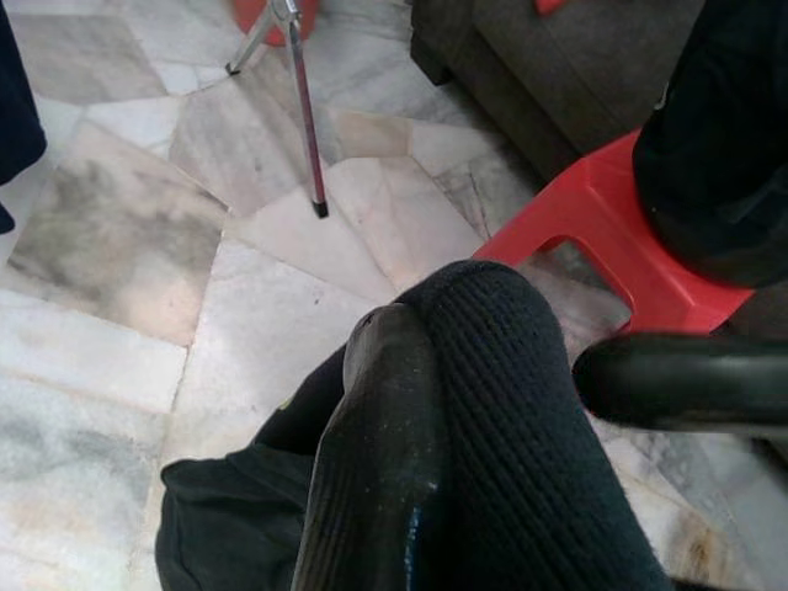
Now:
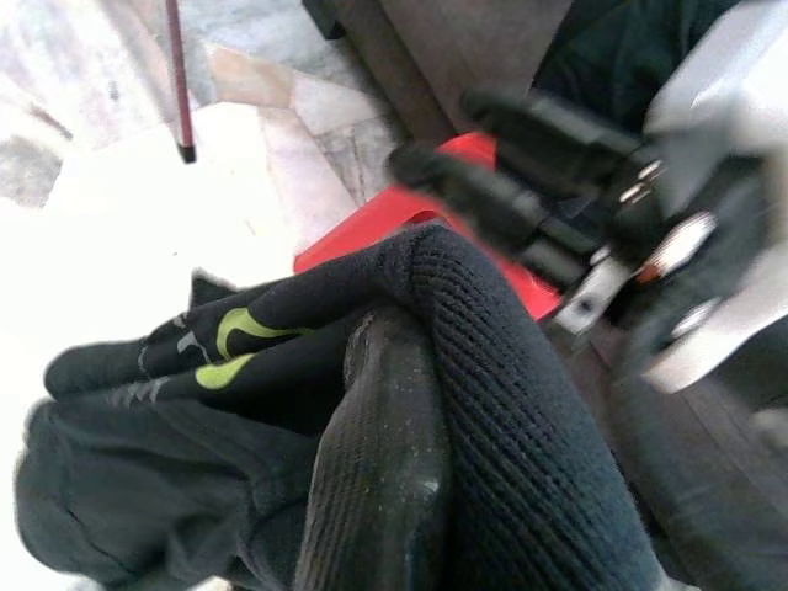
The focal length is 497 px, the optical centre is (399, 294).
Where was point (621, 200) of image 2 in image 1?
out of view
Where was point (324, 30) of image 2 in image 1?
[433, 77]
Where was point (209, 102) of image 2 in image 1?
[336, 161]
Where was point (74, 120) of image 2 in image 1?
[228, 193]
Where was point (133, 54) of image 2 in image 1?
[272, 130]
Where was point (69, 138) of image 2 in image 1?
[225, 209]
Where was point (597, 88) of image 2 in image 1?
[748, 78]
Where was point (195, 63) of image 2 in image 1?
[322, 129]
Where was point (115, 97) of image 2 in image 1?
[259, 169]
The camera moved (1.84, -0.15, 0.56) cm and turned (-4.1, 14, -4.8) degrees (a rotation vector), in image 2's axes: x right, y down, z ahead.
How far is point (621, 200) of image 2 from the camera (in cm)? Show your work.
Match in image 1: out of view, so can't triangulate
Estimated depth ~ 14.1 cm
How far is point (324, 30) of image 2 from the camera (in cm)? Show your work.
Match in image 1: (433, 77)
Lens distortion: small
Corrected for the turn = (433, 77) rotated by (4.1, -14, 4.8) degrees = (330, 30)
Shift in x = 330 - 324 = 6 px, too small to triangulate
Estimated depth ~ 117.9 cm
